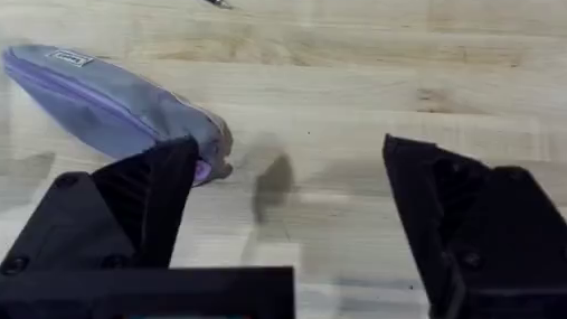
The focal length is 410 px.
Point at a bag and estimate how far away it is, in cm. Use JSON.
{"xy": [109, 104], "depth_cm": 34.3}
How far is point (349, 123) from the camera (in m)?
0.43
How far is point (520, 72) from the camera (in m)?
0.44
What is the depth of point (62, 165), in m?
0.43
